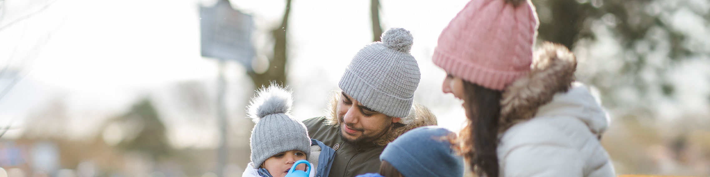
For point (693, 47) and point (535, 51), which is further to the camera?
point (693, 47)

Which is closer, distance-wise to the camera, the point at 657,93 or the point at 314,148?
the point at 314,148

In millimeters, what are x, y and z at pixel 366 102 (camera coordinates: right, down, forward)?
(32, 43, 2551)

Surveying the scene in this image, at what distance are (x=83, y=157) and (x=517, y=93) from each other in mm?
55791

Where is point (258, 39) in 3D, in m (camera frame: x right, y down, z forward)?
(-0.76, -0.38, 6.53)

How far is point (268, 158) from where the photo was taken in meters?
2.42

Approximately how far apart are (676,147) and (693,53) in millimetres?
21731

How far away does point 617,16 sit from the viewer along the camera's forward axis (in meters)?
8.26

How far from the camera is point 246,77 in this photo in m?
6.22

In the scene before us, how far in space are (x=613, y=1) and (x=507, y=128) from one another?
21.8 ft

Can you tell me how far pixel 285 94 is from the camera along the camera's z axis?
2622 mm

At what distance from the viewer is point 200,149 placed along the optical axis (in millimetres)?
60214

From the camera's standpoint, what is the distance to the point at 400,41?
2.62 m

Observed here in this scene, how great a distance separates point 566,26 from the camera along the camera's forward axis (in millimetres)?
6518

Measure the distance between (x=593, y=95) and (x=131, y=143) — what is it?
53990 mm

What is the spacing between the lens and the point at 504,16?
1789mm

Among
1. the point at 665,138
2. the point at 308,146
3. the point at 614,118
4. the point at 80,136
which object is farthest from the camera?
the point at 80,136

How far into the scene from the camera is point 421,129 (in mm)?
1970

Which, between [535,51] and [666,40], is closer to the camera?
[535,51]

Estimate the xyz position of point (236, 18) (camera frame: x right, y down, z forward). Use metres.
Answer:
(-0.69, -0.41, 4.81)

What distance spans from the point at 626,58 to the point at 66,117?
165 ft

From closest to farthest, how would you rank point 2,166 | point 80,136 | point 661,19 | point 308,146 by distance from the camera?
point 308,146 < point 661,19 < point 2,166 < point 80,136

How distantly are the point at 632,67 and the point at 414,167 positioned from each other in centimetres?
799
